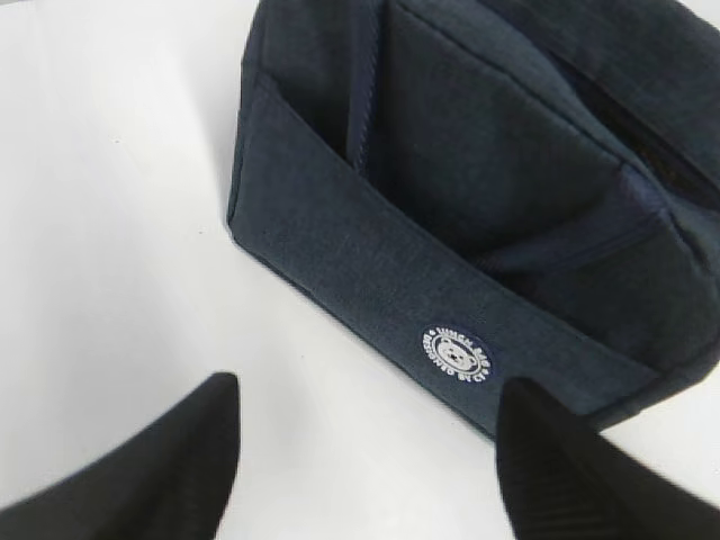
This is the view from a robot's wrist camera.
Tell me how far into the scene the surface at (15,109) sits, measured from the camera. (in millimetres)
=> ~379 millimetres
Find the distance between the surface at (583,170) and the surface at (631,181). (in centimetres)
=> ~1.5 centimetres
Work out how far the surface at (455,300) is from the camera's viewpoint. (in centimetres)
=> ~23.8 centimetres
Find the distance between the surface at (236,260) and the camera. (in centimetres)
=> ~34.8 centimetres
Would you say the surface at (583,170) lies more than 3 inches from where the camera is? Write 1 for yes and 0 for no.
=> 1
